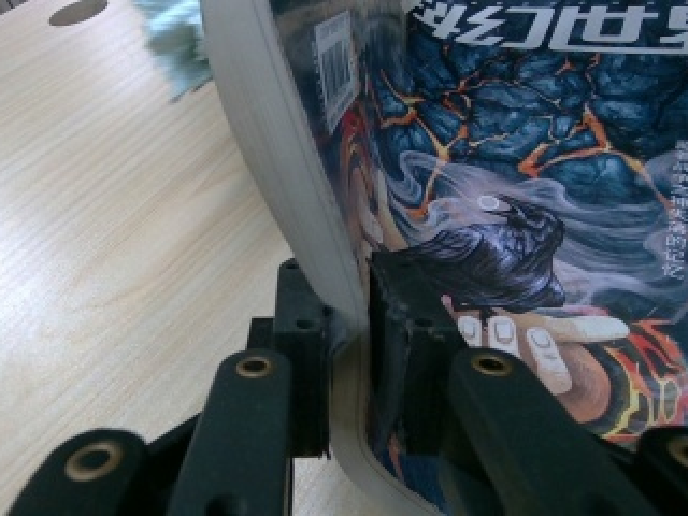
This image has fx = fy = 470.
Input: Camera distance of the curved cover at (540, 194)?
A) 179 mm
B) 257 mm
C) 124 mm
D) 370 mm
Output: A)
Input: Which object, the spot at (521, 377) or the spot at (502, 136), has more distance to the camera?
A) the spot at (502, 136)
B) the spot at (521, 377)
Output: A)
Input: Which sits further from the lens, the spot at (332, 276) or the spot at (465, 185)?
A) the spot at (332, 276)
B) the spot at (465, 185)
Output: B)
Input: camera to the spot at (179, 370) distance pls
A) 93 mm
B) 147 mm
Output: B)
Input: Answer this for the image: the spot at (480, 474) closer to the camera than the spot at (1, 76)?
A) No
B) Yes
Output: B)
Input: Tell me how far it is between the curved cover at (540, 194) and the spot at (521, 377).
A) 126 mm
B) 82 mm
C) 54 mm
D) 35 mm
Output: A)
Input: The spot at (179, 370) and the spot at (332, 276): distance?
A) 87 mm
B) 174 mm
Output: A)
